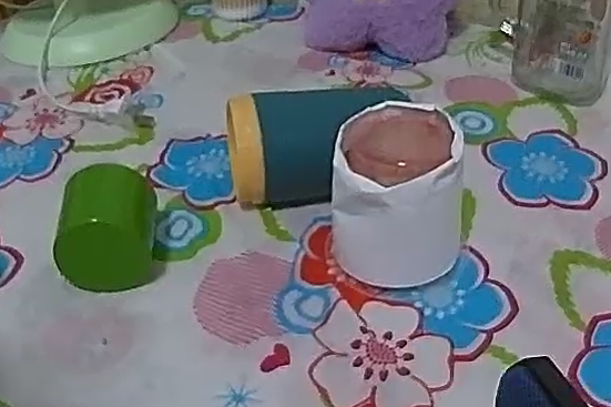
Operator: If the camera pans steadily, which direction, right or left, keeps the green cup in view the longest?
Robot: left
Operator: Which direction, right or left, would you tug the green cup to get it farther from the middle of the image?
Robot: left
